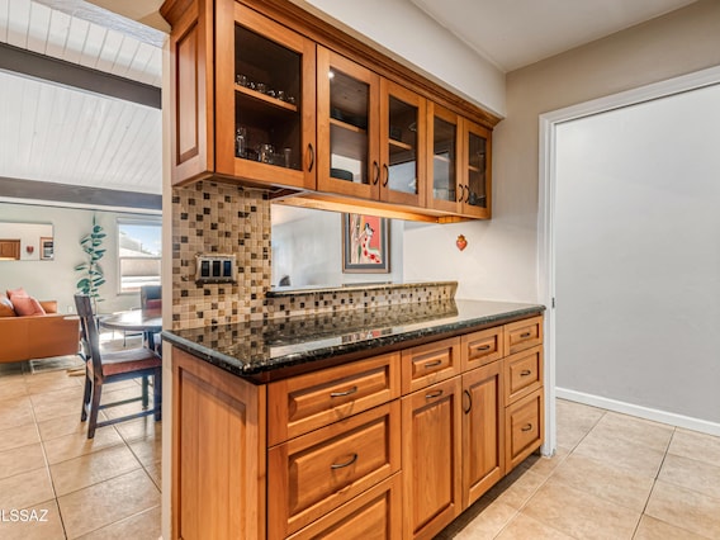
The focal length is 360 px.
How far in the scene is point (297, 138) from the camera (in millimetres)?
1441

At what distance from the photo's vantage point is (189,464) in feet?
4.17

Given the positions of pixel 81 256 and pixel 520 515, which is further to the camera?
pixel 81 256

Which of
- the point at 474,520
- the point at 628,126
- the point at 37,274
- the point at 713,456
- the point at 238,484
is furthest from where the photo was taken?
the point at 37,274

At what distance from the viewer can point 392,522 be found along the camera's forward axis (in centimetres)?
127

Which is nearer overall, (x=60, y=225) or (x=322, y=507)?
(x=322, y=507)

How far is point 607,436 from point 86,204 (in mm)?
7466

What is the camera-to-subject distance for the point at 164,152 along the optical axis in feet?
4.75

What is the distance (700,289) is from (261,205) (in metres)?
3.10

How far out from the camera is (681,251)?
2762mm

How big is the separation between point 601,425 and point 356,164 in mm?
2733

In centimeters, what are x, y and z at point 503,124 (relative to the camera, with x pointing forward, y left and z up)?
(256, -100, 102)

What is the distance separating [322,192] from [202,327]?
74 centimetres

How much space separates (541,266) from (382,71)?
5.08ft

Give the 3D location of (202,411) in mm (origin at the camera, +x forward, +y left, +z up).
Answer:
(1187, 533, -475)

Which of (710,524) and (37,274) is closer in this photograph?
(710,524)

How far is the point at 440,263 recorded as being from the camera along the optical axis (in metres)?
2.88

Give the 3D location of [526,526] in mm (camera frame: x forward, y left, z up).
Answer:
(1696, -766, -1185)

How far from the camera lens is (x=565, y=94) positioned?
230cm

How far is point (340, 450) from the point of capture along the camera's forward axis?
111 centimetres

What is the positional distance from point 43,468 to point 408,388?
7.63 ft

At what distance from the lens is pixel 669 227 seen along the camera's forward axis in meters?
2.81

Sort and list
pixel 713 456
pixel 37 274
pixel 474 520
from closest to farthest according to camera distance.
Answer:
pixel 474 520
pixel 713 456
pixel 37 274
